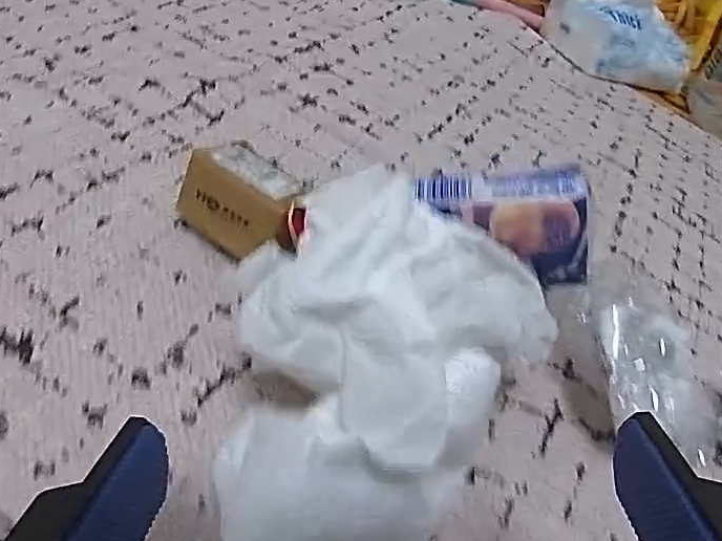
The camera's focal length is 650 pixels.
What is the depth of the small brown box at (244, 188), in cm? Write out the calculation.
True size: about 3.7 cm
Edges: (209, 239), (265, 160)
Apparent size = sqrt((265 - 209)^2 + (239 - 160)^2) = 97 px
Depth = focal length * true size / apparent size = 650 * 3.7 / 97 = 24.8 cm
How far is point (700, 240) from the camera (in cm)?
38.8
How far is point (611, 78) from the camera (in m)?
0.558
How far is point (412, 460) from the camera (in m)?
0.142
